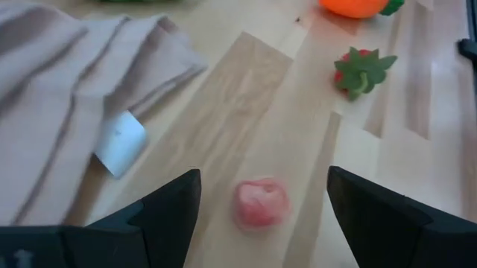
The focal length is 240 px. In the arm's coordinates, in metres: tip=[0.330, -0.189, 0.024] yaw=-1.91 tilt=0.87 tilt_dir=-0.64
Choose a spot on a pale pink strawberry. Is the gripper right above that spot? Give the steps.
Pale pink strawberry: at (261, 202)
Spot straight below the gripper: (253, 185)
Gap right in the picture: about 0.003 m
Gap up in the picture: about -0.009 m
Picture right, in the arm's axes = (cos(yaw), sin(yaw)) = (cos(-1.91), sin(-1.91)) = (-0.333, -0.943)
Picture up, in the arm's axes = (-sin(yaw), cos(yaw)) = (0.943, -0.333)
Move = gap right * picture right + gap up * picture up = 0.003 * (-0.333, -0.943) + (-0.009) * (0.943, -0.333) = (-0.009, 0.000) m
New position = tip + move = (0.330, -0.189) + (-0.009, 0.000) = (0.321, -0.189) m
Distance to move = sqrt((-0.009)^2 + 0.000^2) = 0.009 m
Lined up (within 0.02 m)? 0.009 < 0.02, so yes
